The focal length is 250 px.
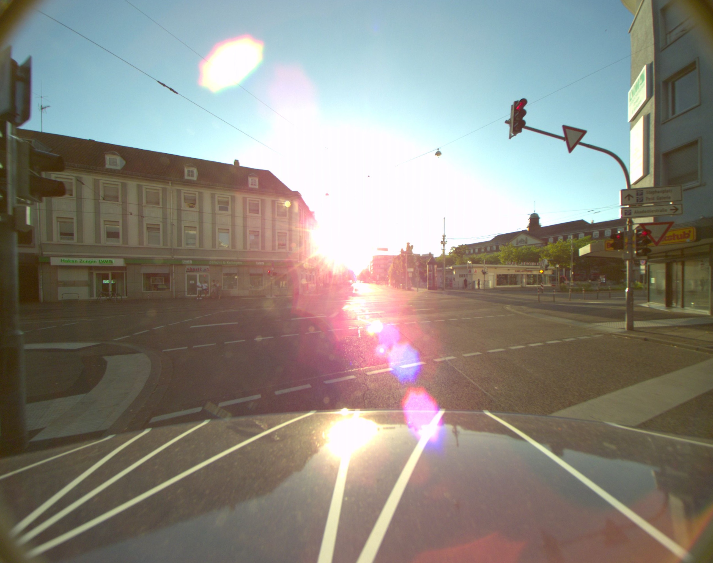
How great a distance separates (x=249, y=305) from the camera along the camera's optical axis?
16951mm

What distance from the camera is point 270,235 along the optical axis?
1081 inches

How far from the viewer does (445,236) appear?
3736 cm

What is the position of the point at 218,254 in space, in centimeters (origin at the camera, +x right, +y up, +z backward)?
(-1420, 299, -2544)

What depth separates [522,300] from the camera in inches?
773

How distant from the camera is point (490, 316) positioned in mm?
11597

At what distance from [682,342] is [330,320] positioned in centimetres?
1035

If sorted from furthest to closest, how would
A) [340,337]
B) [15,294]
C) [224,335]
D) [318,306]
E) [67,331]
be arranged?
[15,294], [318,306], [67,331], [224,335], [340,337]

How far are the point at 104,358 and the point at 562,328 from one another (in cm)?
1351

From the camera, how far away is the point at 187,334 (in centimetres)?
823

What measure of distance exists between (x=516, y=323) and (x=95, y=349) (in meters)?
13.5

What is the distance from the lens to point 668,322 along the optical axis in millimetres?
8950

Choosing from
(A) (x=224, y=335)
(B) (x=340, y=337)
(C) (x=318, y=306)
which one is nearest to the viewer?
(B) (x=340, y=337)

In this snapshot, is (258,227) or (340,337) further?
(258,227)

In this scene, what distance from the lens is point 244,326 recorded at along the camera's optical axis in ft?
30.6

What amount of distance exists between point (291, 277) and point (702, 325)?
27.7m

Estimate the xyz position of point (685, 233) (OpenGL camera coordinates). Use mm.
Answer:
(11117, 1711, -8494)

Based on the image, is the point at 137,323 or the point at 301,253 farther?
the point at 301,253

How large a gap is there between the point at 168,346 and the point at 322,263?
4220cm

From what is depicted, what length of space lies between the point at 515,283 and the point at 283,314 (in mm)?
46558

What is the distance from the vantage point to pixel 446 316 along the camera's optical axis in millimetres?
11291

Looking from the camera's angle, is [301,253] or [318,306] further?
[301,253]

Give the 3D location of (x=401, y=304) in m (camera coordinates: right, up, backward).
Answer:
(2.87, -1.32, -16.34)
